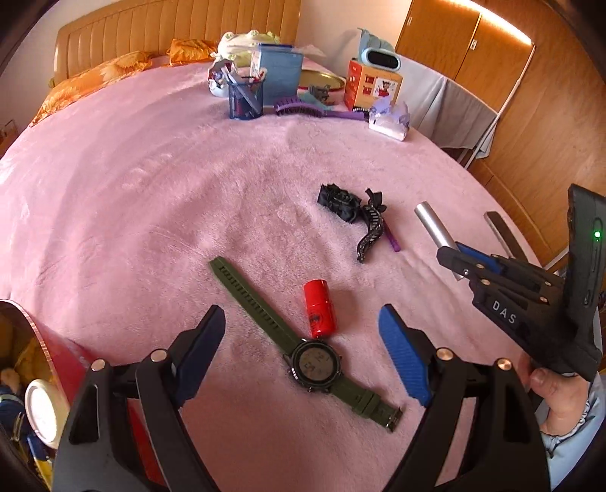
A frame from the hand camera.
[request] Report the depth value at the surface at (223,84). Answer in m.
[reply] 0.543
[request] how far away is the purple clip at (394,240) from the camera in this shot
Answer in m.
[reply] 0.302
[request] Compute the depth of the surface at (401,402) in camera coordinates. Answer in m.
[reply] 0.169
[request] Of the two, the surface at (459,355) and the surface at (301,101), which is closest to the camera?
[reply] surface at (459,355)
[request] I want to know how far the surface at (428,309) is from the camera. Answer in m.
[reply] 0.244
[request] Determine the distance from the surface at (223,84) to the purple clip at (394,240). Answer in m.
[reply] 0.649
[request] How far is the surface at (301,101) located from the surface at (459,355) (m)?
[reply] 0.615
